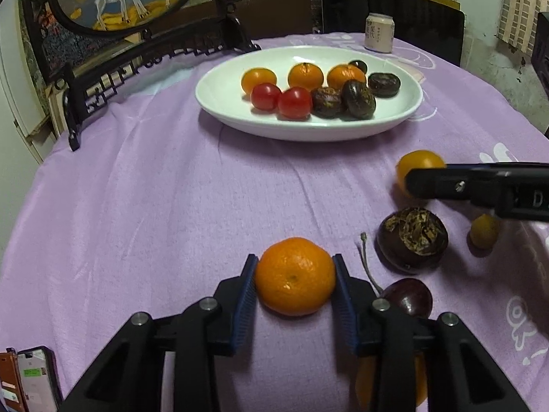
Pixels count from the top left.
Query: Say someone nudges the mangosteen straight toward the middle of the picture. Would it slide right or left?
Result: Left.
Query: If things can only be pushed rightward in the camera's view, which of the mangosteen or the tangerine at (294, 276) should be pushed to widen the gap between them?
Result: The mangosteen.
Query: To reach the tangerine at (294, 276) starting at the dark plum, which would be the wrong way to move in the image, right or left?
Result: Right.
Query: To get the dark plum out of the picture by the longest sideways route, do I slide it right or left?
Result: Left.
